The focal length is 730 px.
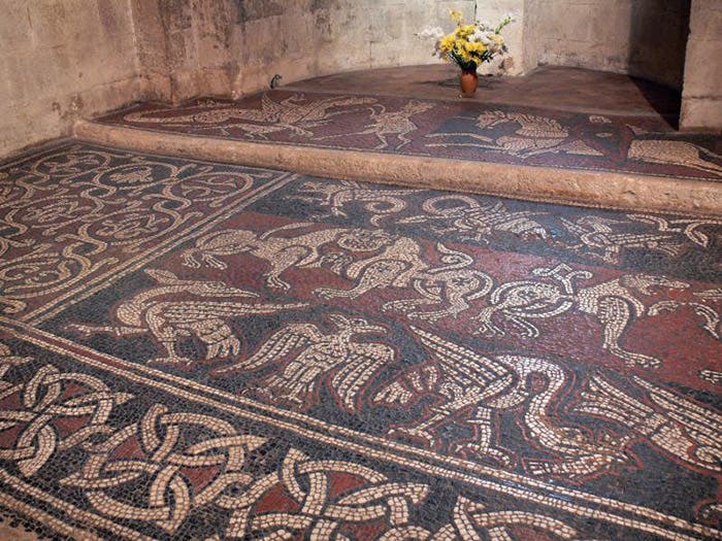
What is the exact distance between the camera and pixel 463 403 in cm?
250

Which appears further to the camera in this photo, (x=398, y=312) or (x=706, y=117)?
(x=706, y=117)

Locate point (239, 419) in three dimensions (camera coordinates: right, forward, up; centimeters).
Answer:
(-41, 246, -50)

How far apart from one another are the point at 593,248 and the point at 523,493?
72.2 inches

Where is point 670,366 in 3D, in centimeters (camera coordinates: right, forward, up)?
(113, 266, -35)

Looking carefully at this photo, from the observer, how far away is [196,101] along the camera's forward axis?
638cm

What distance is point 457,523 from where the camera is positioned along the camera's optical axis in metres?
2.00

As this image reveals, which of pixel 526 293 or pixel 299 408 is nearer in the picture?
pixel 299 408

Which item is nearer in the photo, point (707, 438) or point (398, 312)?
point (707, 438)

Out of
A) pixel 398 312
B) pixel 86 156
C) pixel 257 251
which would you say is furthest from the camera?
pixel 86 156

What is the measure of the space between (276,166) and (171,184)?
72 centimetres

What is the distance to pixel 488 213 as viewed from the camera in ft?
13.6

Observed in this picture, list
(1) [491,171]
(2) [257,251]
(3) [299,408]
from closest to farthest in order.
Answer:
(3) [299,408] < (2) [257,251] < (1) [491,171]

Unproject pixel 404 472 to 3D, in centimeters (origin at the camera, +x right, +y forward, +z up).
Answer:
(13, 220, -61)

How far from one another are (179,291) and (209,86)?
11.6ft

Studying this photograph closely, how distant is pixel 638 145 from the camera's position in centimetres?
477

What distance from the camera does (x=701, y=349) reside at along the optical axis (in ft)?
9.04

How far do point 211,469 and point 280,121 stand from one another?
3.96 m

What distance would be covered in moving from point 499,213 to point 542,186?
412 mm

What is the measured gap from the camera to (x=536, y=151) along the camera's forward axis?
4.74 meters

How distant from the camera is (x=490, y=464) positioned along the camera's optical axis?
2223 mm

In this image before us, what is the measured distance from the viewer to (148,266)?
143 inches

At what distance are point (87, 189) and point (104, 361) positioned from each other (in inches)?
87.3
